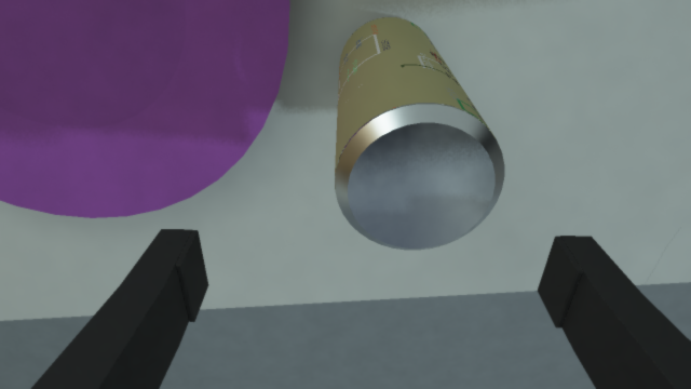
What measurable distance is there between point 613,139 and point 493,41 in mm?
102

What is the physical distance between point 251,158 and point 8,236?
187 mm

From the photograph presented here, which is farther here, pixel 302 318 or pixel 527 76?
pixel 302 318

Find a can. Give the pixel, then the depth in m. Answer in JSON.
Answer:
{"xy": [409, 142], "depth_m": 0.129}

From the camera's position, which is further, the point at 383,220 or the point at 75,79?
the point at 75,79

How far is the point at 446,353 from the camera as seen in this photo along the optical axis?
4.450ft

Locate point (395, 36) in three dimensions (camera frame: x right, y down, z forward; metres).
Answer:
(0.022, -0.069, 0.197)

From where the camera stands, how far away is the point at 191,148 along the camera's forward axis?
0.264 metres

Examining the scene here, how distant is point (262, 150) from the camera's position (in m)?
0.280

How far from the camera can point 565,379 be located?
55.98 inches

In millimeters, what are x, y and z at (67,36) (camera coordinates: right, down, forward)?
(-148, -84, 239)

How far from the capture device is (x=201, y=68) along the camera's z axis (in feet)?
0.802

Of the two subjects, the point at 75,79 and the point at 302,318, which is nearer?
the point at 75,79

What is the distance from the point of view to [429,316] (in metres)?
1.271

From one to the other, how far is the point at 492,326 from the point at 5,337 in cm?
142.2

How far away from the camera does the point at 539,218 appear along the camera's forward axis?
307mm

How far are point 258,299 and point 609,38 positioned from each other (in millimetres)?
287

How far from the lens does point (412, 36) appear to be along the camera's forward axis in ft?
0.658
